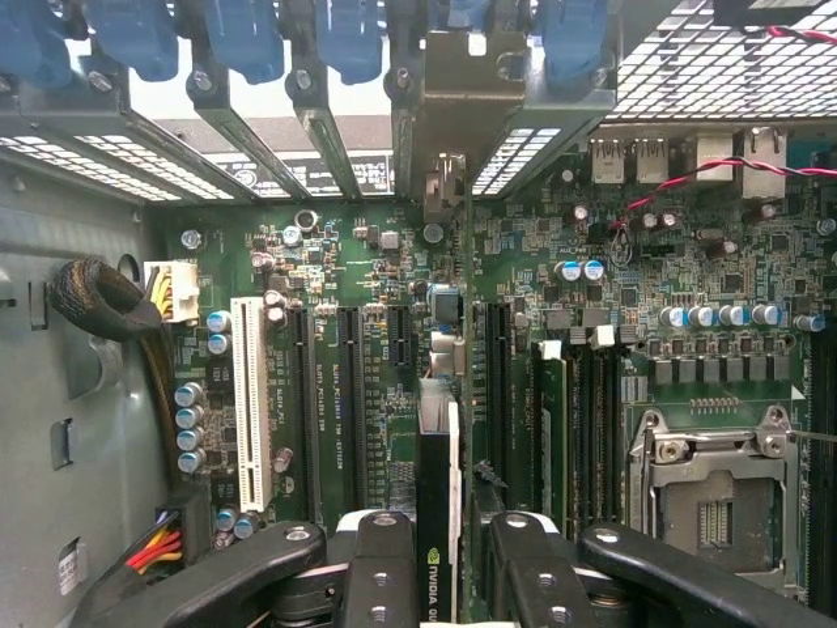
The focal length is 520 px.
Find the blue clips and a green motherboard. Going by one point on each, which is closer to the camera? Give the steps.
Blue clips: at (353, 33), depth ≈ 9.5 cm
Green motherboard: at (381, 262), depth ≈ 21.6 cm
Compare the depths: 9.5 < 21.6
Closer to the camera: blue clips
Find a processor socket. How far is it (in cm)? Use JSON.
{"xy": [719, 497], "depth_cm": 22.3}
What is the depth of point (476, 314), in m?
0.216
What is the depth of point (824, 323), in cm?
21.9
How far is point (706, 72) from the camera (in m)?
0.139
